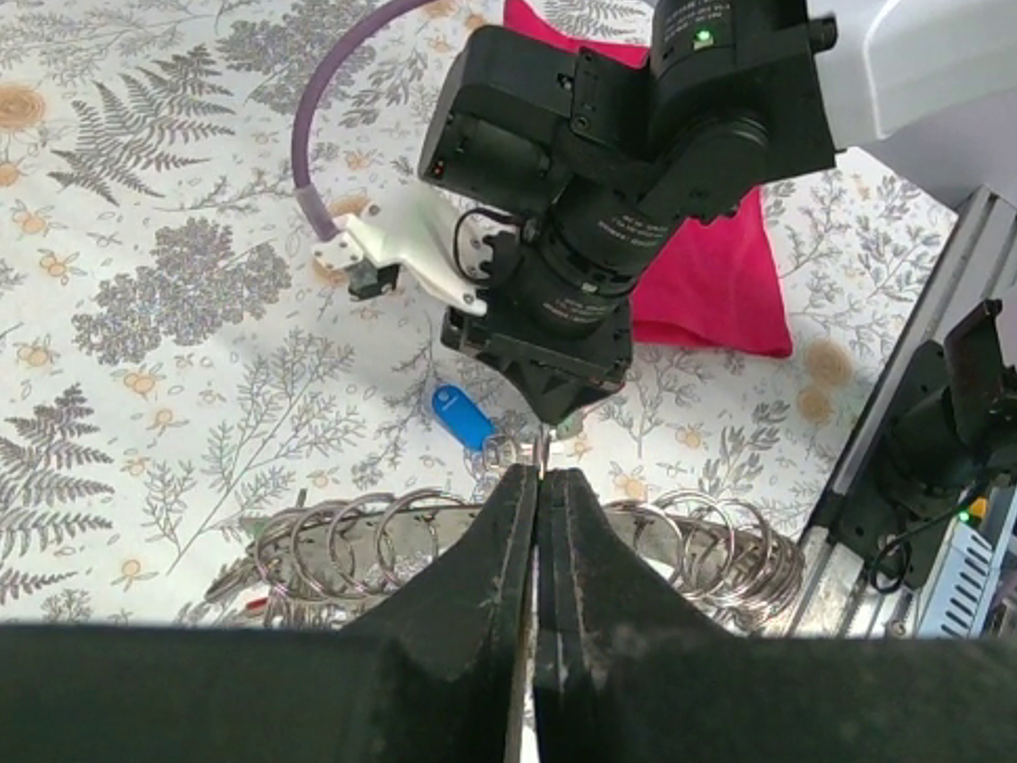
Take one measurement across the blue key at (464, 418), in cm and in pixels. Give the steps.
True span ≈ 4.5 cm
Opposite edges: (435, 390), (486, 440)
Apparent span = sqrt((486 - 435)^2 + (440 - 390)^2) = 71 px
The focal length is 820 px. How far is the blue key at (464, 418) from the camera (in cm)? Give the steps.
Distance from the camera = focal length * true span / apparent span = 820 * 4.5 / 71 = 52.0 cm
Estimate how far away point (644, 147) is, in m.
0.309
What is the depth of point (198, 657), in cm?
3.3
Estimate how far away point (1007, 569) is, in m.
0.571
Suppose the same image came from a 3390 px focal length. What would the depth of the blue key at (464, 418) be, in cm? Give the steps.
Distance from the camera = focal length * true span / apparent span = 3390 * 4.5 / 71 = 214.9 cm
